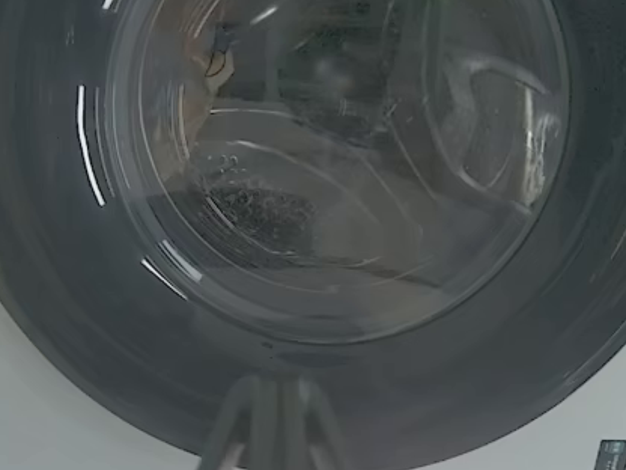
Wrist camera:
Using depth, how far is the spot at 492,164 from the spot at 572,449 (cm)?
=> 22 cm.
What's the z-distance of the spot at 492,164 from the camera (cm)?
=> 50 cm.
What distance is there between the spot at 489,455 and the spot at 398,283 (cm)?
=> 15 cm.
